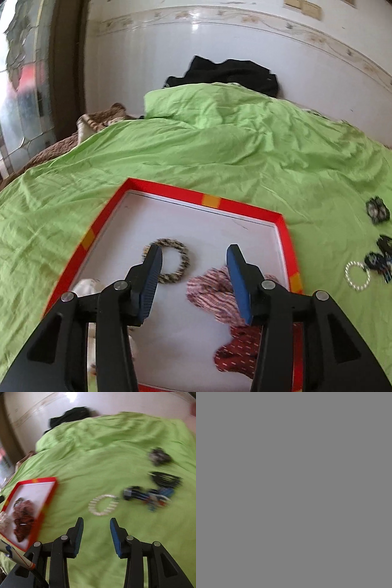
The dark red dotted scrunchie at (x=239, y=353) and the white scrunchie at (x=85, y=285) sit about 15 centimeters from each other.
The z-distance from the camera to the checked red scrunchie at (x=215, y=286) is 16 centimeters.
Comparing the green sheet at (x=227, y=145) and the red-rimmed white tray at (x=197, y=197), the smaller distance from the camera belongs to the red-rimmed white tray.
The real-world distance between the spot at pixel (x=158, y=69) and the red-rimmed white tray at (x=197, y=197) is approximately 76 centimeters.
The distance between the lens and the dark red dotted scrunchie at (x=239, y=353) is 12 centimeters.
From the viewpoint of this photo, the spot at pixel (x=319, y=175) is 43 centimeters away.
